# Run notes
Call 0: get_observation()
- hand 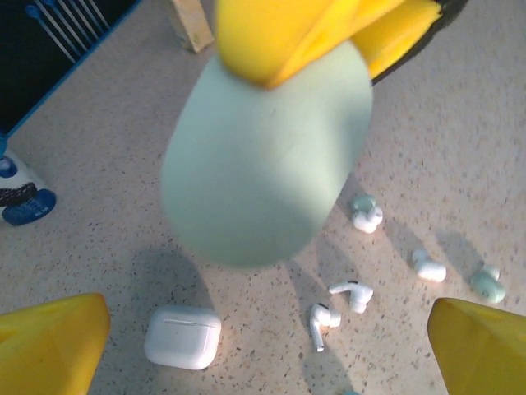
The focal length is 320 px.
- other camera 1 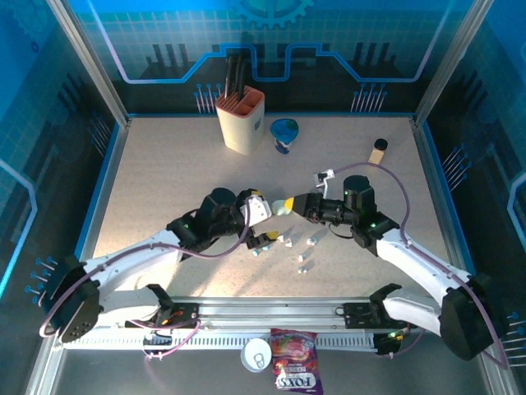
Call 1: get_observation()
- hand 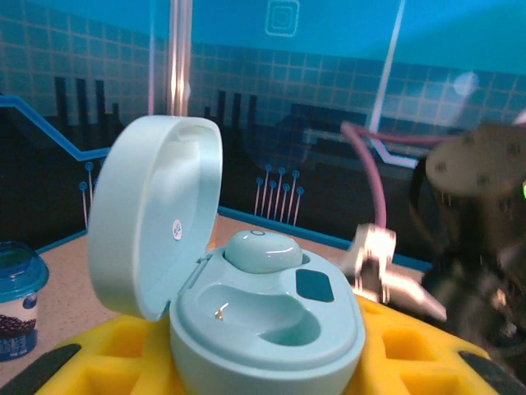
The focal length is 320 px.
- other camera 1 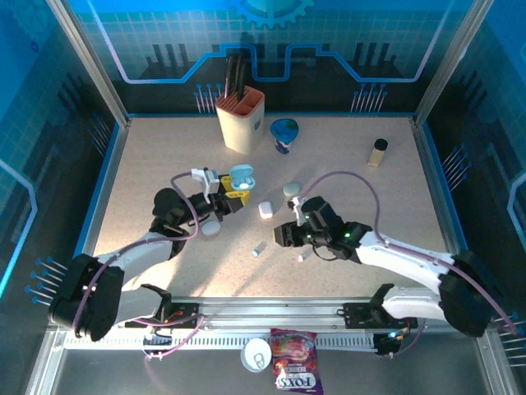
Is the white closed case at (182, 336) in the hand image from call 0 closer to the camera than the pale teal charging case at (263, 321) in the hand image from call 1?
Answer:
No
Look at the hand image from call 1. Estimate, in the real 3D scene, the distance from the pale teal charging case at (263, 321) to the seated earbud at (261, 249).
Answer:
~1.8 centimetres
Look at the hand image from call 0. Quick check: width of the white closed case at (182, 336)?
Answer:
~5.7 centimetres
